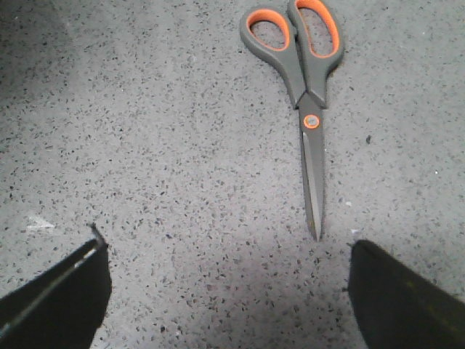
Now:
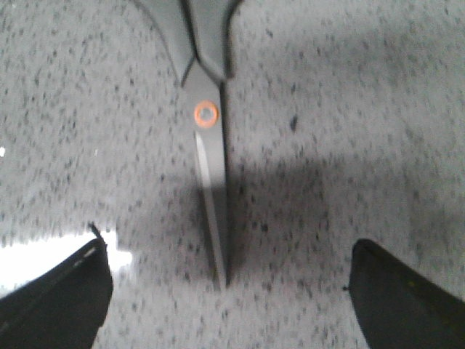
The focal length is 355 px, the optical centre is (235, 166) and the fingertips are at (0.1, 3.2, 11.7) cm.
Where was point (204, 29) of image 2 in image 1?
[313, 77]
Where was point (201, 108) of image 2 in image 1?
[308, 118]
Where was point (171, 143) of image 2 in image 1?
[282, 141]
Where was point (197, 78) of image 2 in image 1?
[307, 102]
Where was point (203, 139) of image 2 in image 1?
[308, 135]
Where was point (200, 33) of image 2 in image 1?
[310, 79]
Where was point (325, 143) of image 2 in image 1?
[391, 154]
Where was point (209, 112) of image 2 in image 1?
[313, 120]
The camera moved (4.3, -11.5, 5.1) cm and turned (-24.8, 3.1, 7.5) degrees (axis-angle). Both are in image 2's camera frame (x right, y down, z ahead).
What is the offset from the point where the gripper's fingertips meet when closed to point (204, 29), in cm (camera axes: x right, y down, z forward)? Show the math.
Match in image 1: (313, 77)
Lens distortion: small
With the camera's turn undone = (313, 77) rotated by (24.8, -3.1, -7.5) degrees = (283, -129)
Disparity in y = -129 - 29 = -158 px
Pixels from centre = -129 - 166 = -295 px
Depth = (focal length · move down - pixels from centre · move ahead) / disparity = (355 · (-11.5) - (-295) · 5.1) / (-158) = (-4082.5 - (-1504.5)) / (-158) = -2578 / (-158) = 16.3 cm
Right of the camera = (x - centre x) · depth / focal length = (204 - 235) · 16.3 / 355 = -1.4 cm
Down from the camera = (y - centre y) · depth / focal length = (29 - 166) · 16.3 / 355 = -6.3 cm
Offset = (right, down, depth) - fingertips = (-1.4, -6.3, 16.3) - (0.1, 3.2, 11.7) = (-1.5, -9.5, 4.6) cm
If I closed now, would that point be between the fingertips? no
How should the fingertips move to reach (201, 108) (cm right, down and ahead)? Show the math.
Match in image 1: (308, 118)
Lens distortion: small
With the camera's turn undone = (308, 118) rotated by (24.8, -3.1, -7.5) degrees = (280, -69)
Disparity in y = -69 - 108 = -177 px
Pixels from centre = -69 - 166 = -235 px
Depth = (focal length · move down - pixels from centre · move ahead) / disparity = (355 · (-11.5) - (-235) · 5.1) / (-177) = (-4082.5 - (-1198.5)) / (-177) = -2884 / (-177) = 16.3 cm
Right of the camera = (x - centre x) · depth / focal length = (201 - 235) · 16.3 / 355 = -1.6 cm
Down from the camera = (y - centre y) · depth / focal length = (108 - 166) · 16.3 / 355 = -2.7 cm
Offset = (right, down, depth) - fingertips = (-1.6, -2.7, 16.3) - (0.1, 3.2, 11.7) = (-1.7, -5.9, 4.6) cm
If I closed now, would that point be between the fingertips? no
